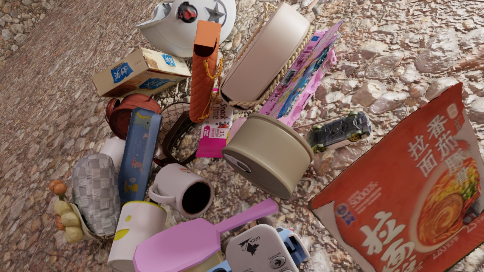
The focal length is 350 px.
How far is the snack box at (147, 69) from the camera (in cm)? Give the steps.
Edges: (100, 96), (176, 57)
True span ~ 21.5 cm
Span in pixels = sqrt((176 - 100)**2 + (96 - 57)**2) = 85 px
Depth = focal length * true span / span in pixels = 350 * 21.5 / 85 = 88.5 cm
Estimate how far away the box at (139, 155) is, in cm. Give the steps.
Edges: (145, 108), (125, 203)
True span ~ 19.8 cm
Span in pixels = sqrt((145 - 125)**2 + (203 - 108)**2) = 97 px
Depth = focal length * true span / span in pixels = 350 * 19.8 / 97 = 71.4 cm
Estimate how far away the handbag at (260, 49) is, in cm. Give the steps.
Edges: (293, 8), (237, 110)
True span ~ 22.2 cm
Span in pixels = sqrt((293 - 237)**2 + (110 - 8)**2) = 116 px
Depth = focal length * true span / span in pixels = 350 * 22.2 / 116 = 67.0 cm
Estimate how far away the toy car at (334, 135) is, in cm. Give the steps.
Edges: (308, 143), (369, 120)
True span ~ 10.5 cm
Span in pixels = sqrt((369 - 308)**2 + (143 - 120)**2) = 65 px
Depth = focal length * true span / span in pixels = 350 * 10.5 / 65 = 56.5 cm
